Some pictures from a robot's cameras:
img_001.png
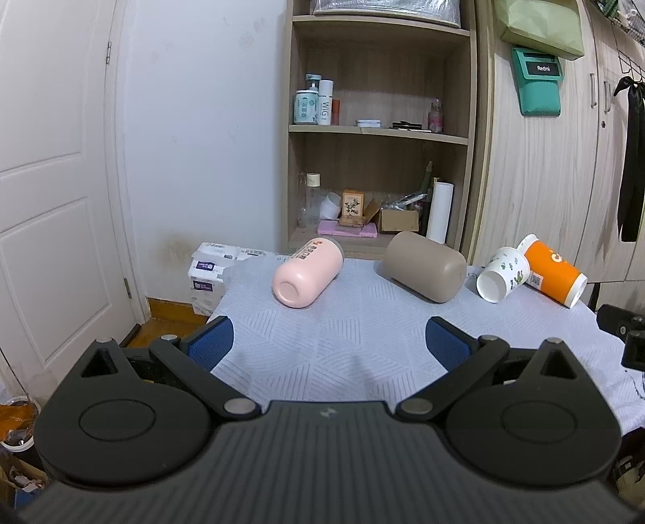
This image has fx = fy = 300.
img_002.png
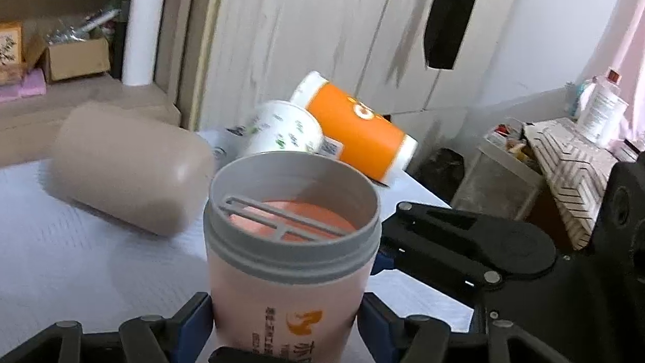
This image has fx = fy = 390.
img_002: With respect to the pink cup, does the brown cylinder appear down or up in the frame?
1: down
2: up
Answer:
2
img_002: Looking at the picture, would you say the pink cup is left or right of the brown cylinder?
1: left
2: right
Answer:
2
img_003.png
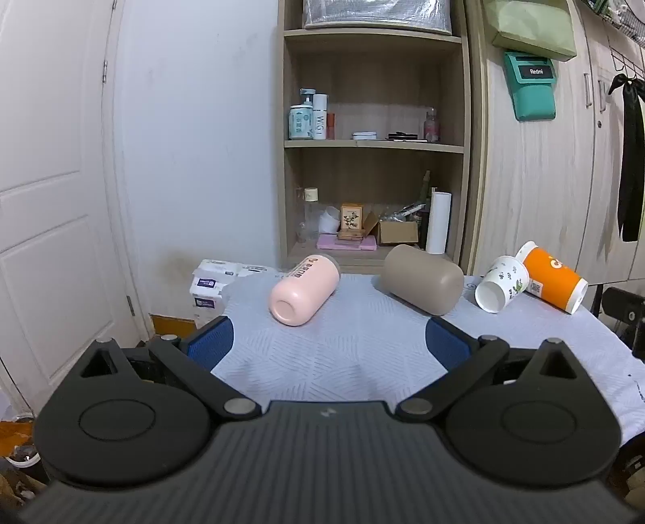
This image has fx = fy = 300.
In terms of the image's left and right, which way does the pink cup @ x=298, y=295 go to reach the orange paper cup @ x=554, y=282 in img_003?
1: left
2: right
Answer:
2
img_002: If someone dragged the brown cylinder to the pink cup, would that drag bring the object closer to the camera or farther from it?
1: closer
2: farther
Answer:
1
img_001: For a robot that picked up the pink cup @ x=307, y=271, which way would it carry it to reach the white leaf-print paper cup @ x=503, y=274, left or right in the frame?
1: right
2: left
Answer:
1
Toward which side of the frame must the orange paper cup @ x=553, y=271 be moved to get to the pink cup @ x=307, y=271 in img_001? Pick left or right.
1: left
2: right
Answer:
1
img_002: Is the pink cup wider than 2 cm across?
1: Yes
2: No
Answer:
1
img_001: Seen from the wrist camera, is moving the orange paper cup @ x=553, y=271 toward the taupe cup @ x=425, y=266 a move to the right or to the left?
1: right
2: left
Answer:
2
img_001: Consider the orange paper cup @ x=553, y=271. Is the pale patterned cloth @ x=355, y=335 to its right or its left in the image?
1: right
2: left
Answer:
2
